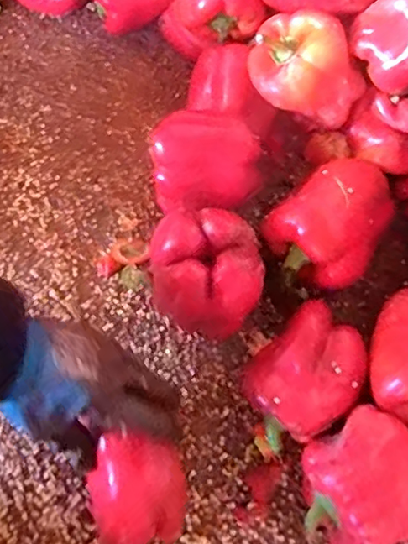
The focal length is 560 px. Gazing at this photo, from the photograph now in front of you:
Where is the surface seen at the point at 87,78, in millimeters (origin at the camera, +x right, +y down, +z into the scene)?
(-142, -236, 640)

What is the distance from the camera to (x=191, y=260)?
1.633ft

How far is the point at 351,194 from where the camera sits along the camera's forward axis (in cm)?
53.2

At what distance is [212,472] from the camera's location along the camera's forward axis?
553 mm

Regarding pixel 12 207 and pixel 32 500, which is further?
pixel 12 207

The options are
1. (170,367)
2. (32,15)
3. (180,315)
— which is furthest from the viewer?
(32,15)

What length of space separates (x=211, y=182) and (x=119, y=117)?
17.5 cm

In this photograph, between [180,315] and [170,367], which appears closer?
[180,315]

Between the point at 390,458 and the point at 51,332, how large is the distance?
0.909 ft

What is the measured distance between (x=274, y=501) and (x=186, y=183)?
0.950 feet

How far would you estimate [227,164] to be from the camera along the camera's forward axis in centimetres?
52.2

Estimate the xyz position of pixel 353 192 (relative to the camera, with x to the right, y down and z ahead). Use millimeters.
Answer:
(139, -78, 531)

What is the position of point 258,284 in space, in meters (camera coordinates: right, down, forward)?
(0.046, 0.006, 0.504)

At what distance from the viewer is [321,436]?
1.694 ft

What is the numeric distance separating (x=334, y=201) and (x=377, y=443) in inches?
7.88

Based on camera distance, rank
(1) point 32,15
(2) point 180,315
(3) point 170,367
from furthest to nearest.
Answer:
1. (1) point 32,15
2. (3) point 170,367
3. (2) point 180,315

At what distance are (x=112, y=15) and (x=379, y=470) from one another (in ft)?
1.693

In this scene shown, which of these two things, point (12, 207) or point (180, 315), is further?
point (12, 207)

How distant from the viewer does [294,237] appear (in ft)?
1.733

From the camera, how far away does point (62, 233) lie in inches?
23.36

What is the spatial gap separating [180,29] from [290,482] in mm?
466

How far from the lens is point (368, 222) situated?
0.538 m

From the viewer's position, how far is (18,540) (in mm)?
527
